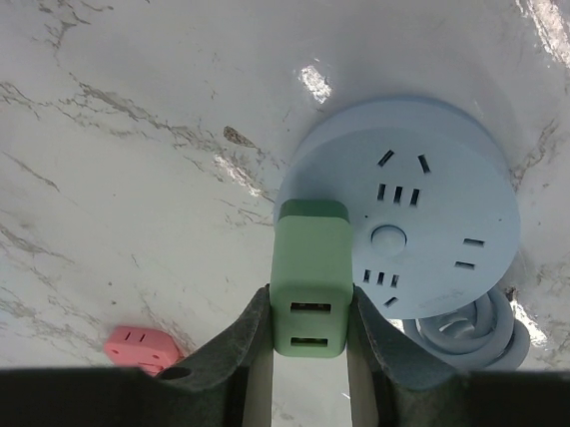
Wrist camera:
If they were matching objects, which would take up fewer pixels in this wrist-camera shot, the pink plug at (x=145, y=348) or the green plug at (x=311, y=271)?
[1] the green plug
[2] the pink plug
[2] the pink plug
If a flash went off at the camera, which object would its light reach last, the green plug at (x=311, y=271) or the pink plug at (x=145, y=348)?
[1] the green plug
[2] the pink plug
[2] the pink plug
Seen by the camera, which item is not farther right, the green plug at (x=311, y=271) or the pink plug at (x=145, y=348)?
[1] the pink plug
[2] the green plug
[1] the pink plug
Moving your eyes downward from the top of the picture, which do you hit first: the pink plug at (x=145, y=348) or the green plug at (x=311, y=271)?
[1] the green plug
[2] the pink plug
[1] the green plug
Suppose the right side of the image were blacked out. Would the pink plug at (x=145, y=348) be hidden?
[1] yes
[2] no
[2] no
